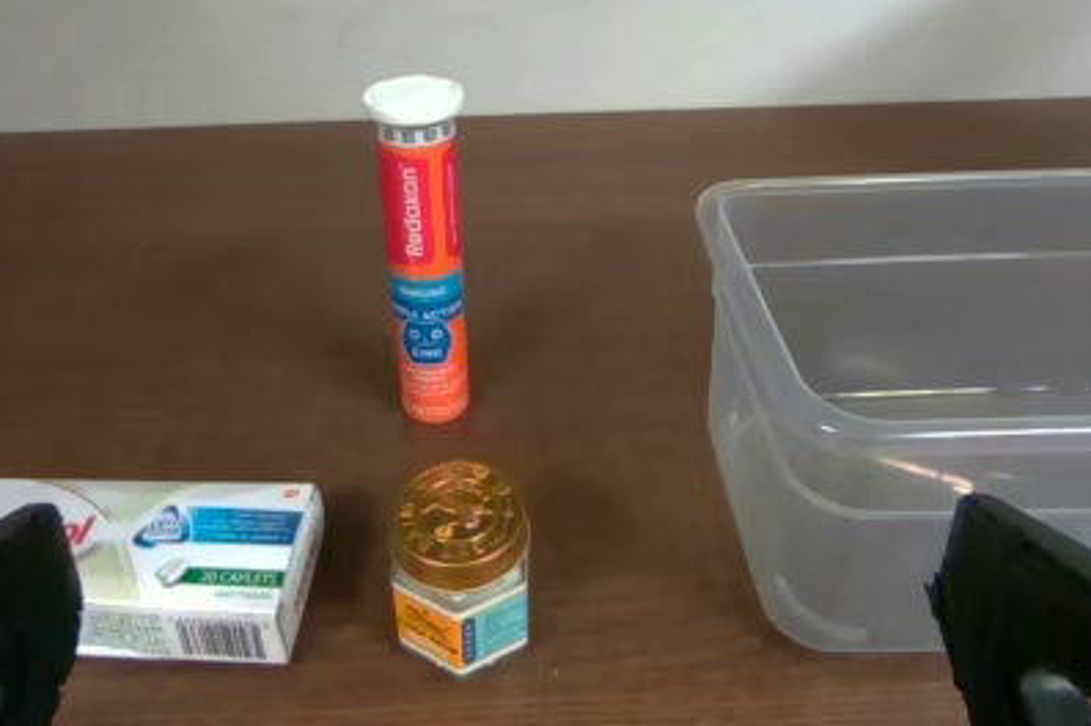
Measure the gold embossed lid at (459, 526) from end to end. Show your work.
Real size ~ 3.8 cm
Opposite edges: (394, 526), (529, 526)
Apparent size = 529 - 394 = 135 px
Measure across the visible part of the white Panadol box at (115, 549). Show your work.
Real size ~ 5.3 cm
Opposite edges: (114, 656), (117, 483)
Apparent size = sqrt((117 - 114)**2 + (656 - 483)**2) = 173 px
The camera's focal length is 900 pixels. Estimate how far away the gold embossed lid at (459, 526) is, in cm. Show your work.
Distance from the camera = focal length * real size / apparent size = 900 * 3.8 / 135 = 25.3 cm
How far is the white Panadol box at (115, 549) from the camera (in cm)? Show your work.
Distance from the camera = focal length * real size / apparent size = 900 * 5.3 / 173 = 27.6 cm
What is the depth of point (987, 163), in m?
0.550
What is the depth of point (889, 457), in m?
0.211
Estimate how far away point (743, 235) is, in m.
0.318
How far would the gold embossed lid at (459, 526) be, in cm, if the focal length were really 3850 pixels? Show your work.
Distance from the camera = focal length * real size / apparent size = 3850 * 3.8 / 135 = 108.4 cm
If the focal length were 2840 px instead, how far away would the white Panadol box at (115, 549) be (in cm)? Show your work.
Distance from the camera = focal length * real size / apparent size = 2840 * 5.3 / 173 = 87.0 cm
